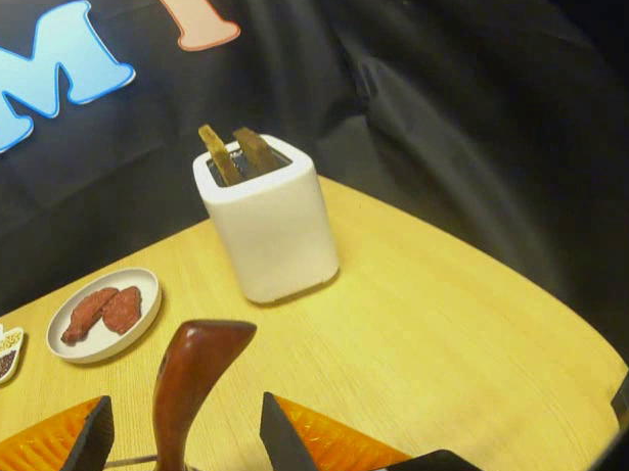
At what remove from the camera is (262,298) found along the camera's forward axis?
1.190 feet

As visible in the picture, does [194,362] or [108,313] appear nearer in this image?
[194,362]

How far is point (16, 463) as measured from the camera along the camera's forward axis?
0.041 meters

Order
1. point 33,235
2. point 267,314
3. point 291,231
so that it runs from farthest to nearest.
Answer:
point 33,235 → point 267,314 → point 291,231

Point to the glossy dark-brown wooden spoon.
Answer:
[187,412]

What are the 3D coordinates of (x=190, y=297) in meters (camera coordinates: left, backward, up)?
(0.168, -0.418, -0.098)

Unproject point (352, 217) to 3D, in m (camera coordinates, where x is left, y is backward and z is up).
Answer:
(-0.061, -0.510, 0.032)

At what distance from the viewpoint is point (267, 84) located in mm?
744

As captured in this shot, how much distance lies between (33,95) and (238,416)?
2.474 ft

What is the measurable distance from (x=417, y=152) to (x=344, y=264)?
50.2cm

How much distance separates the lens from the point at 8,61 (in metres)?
0.365

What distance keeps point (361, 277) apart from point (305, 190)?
0.146 m

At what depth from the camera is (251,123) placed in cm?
74.9

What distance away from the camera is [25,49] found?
379mm

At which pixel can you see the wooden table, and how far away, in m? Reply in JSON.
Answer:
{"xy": [448, 340], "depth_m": 0.282}

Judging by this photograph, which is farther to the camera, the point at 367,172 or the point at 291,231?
the point at 367,172

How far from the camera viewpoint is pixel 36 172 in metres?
0.483

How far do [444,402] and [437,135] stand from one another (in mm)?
664

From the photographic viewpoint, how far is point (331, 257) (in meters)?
0.363
